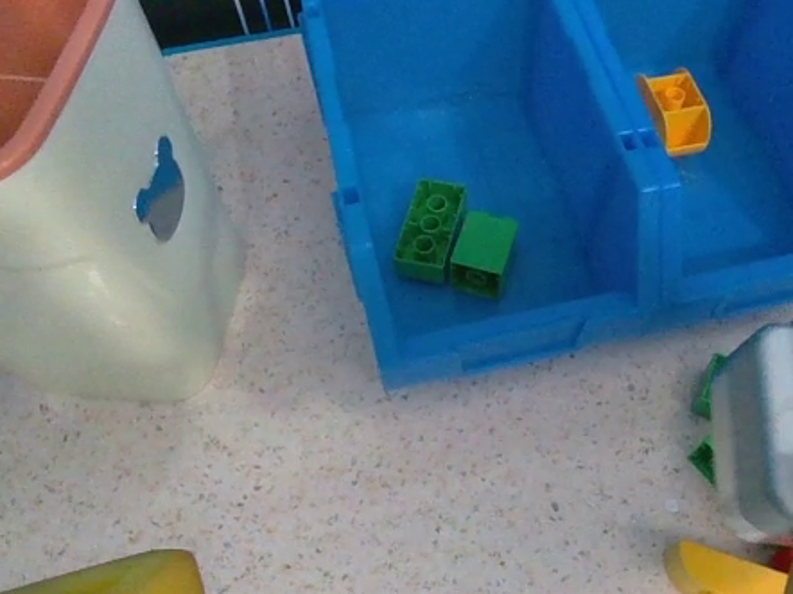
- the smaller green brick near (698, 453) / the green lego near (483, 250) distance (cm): 16.8
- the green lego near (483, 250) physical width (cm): 3.2
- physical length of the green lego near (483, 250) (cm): 5.0
